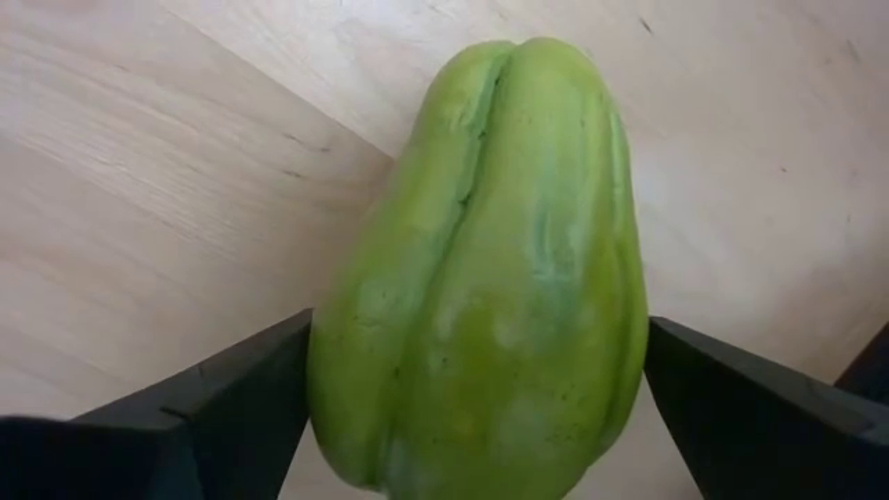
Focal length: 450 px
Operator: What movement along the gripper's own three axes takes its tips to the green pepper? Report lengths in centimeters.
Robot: The green pepper is 0.5 cm left, 2.5 cm up and 2.1 cm back.
